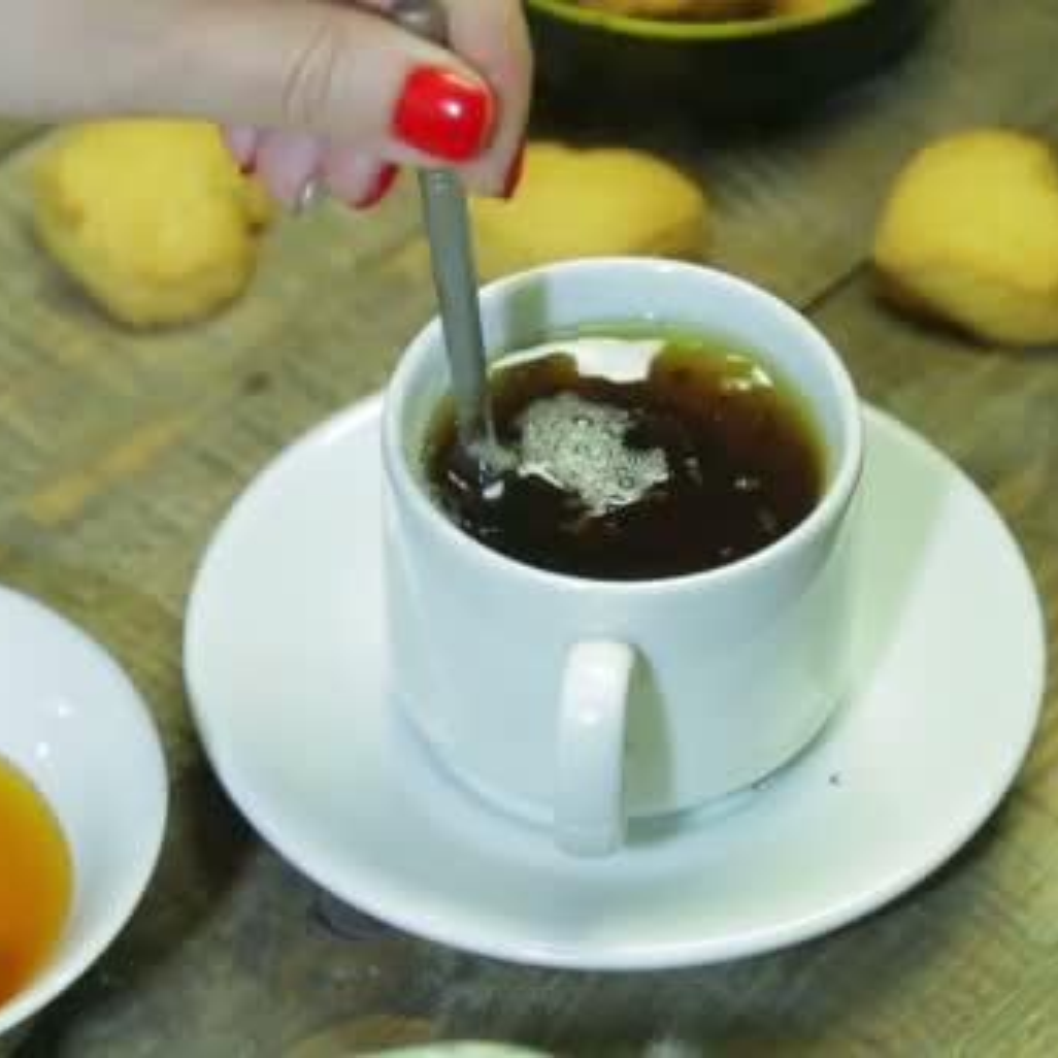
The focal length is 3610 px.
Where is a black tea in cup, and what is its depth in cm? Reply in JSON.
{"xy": [632, 456], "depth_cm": 59.4}
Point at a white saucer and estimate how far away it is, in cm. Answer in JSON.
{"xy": [669, 870], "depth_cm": 58.9}
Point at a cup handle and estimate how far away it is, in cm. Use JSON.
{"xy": [592, 750], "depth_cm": 55.4}
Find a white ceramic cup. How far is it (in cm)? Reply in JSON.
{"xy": [595, 641], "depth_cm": 55.8}
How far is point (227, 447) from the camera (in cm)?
68.1
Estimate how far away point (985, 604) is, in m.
0.626
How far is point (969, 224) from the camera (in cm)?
69.9
